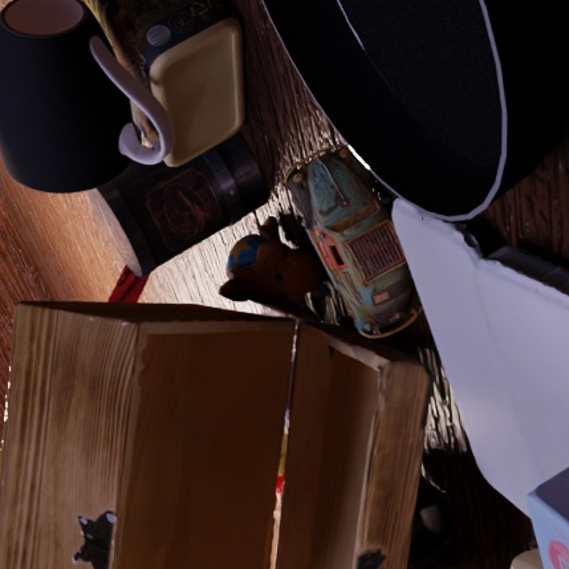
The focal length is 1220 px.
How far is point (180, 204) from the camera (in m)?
0.83
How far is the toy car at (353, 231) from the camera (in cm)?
67.6
